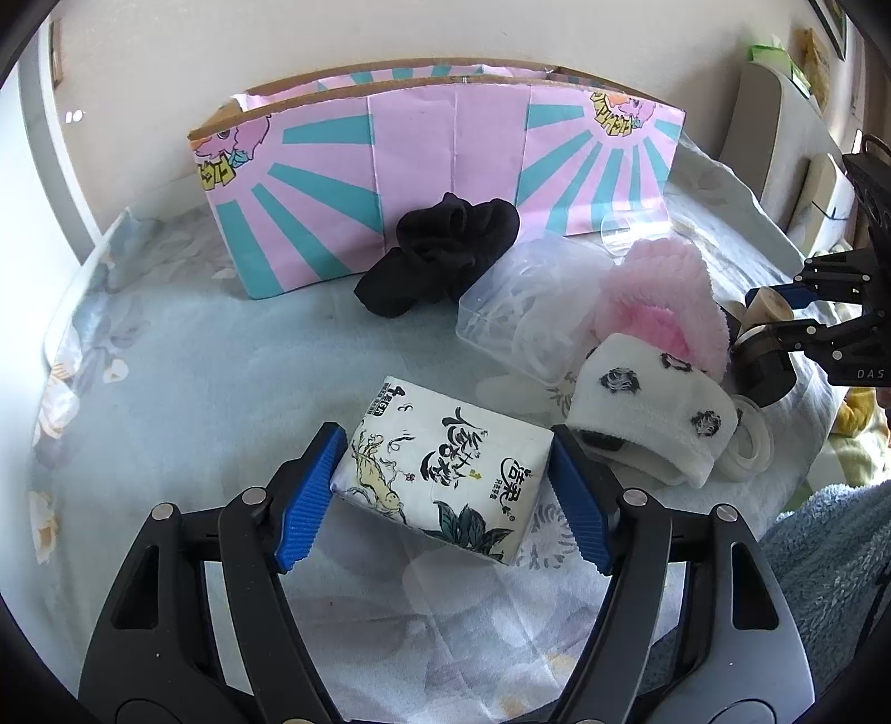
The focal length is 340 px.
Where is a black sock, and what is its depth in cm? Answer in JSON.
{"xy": [440, 254], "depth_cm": 15.3}
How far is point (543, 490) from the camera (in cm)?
10.7
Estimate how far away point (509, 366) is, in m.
0.14
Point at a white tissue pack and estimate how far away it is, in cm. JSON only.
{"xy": [446, 468], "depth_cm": 10.2}
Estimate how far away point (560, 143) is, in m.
0.17
